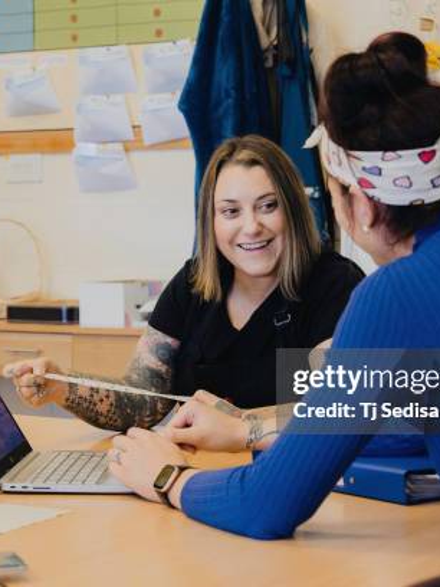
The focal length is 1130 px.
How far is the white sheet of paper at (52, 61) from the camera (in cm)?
415.2
